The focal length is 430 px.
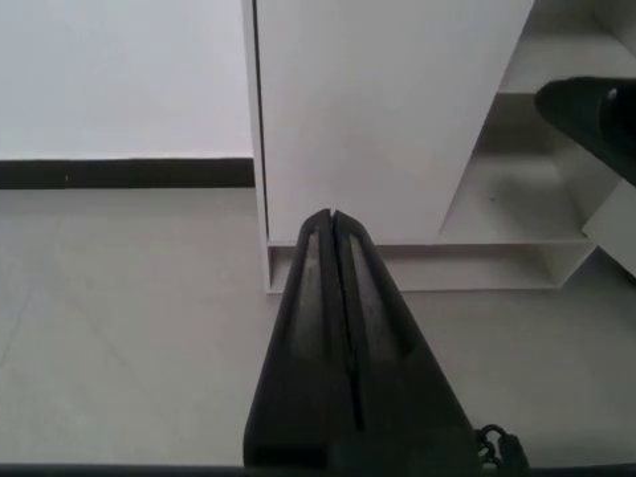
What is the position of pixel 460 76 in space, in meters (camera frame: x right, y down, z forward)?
(0.117, -0.134, 0.362)

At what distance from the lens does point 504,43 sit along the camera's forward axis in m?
0.342

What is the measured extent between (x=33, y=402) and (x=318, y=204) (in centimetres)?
41.2

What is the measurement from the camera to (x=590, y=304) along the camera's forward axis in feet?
2.137

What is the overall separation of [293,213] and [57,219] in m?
0.407

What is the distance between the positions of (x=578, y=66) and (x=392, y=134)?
0.226m

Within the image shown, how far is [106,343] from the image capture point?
1.769 ft

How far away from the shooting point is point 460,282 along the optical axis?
2.103ft

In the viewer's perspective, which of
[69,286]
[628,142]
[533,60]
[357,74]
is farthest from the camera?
[69,286]

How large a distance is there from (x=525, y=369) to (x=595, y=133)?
0.393m

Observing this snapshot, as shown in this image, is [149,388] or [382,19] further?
[149,388]

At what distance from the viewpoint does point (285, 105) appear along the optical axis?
367mm

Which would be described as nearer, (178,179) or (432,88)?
(432,88)

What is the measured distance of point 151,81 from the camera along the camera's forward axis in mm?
562

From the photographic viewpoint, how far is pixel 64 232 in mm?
625

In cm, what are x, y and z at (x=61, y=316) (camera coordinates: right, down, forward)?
(-34.3, 10.3, 55.5)

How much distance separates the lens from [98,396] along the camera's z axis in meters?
0.501

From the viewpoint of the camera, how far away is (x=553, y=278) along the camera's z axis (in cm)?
66.0

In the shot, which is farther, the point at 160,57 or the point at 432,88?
the point at 160,57

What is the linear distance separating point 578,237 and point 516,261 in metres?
0.119

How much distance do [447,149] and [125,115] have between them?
440 mm

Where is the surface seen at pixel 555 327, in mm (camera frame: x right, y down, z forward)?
(336, 127, 624)

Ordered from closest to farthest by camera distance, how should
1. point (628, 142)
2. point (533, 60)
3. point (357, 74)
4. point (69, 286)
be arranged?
point (628, 142) → point (357, 74) → point (533, 60) → point (69, 286)
